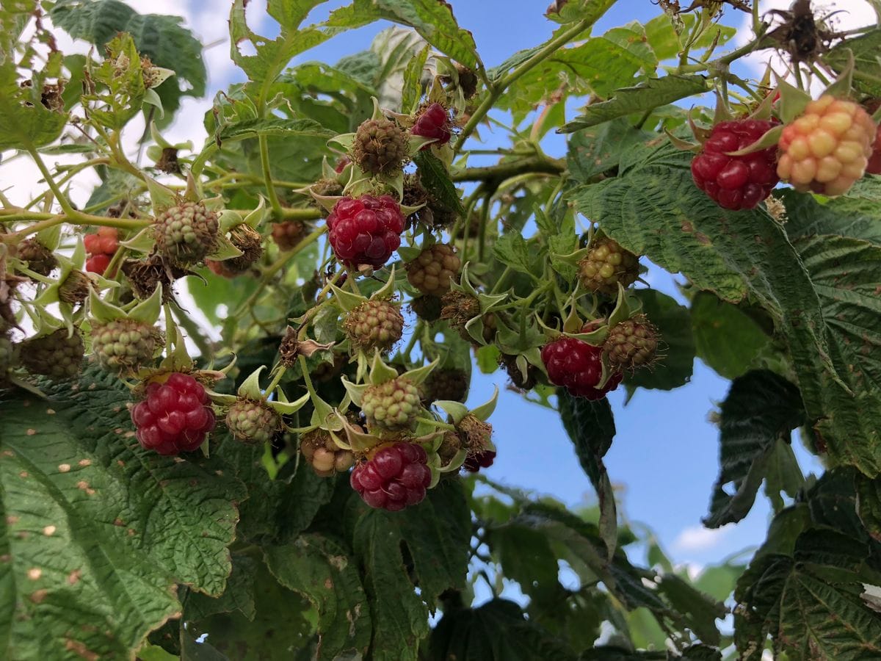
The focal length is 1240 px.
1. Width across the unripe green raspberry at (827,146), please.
1.9 centimeters
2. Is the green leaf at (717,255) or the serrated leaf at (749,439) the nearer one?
the green leaf
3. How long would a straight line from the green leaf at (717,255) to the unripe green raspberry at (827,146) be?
4.5 centimeters
